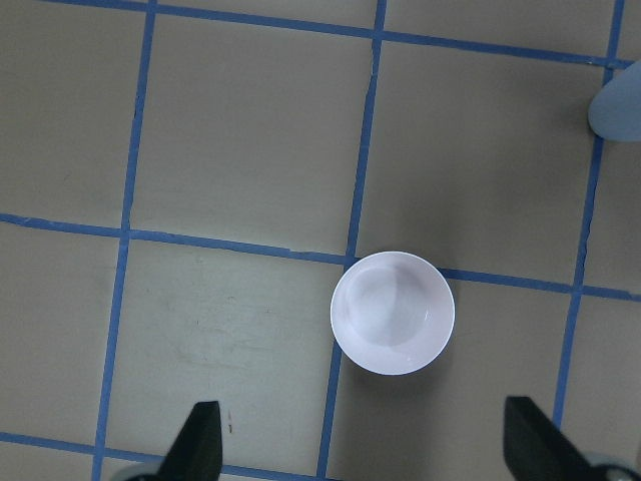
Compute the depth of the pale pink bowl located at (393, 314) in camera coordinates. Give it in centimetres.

It's 48.8 centimetres away.

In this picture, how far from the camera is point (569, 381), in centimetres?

48.9 centimetres, roughly.

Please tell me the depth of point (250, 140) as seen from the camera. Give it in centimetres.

About 48.9 centimetres from the camera.

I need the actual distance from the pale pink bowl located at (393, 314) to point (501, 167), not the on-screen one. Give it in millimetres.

Roughly 190 millimetres in a straight line.

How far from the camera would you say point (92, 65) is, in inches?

Depth: 19.3 inches.

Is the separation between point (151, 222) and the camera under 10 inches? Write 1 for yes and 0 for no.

0

